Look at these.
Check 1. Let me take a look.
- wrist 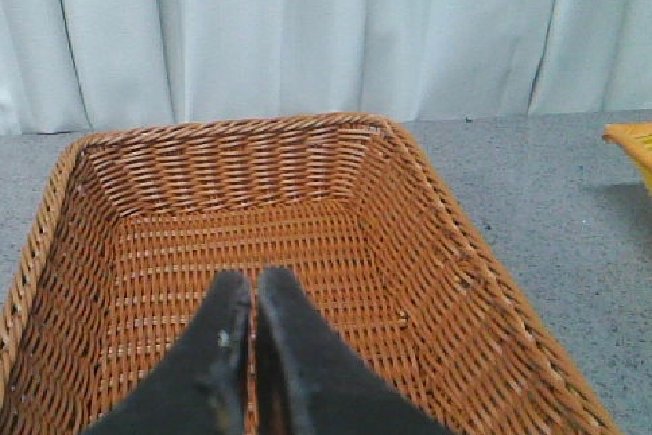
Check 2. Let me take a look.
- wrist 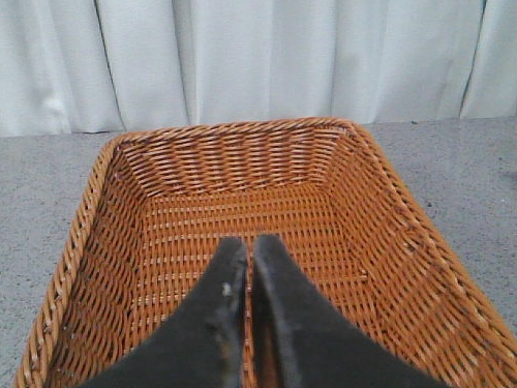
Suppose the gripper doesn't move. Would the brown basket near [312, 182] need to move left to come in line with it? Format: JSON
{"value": true}

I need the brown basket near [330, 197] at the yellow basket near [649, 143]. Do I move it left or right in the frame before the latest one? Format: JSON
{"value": "right"}

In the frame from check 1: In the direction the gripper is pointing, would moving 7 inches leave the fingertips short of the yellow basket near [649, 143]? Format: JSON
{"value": true}

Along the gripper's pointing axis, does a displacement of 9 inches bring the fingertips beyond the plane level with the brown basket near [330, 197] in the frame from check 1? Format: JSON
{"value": false}

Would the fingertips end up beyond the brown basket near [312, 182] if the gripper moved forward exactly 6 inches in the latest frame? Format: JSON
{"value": false}

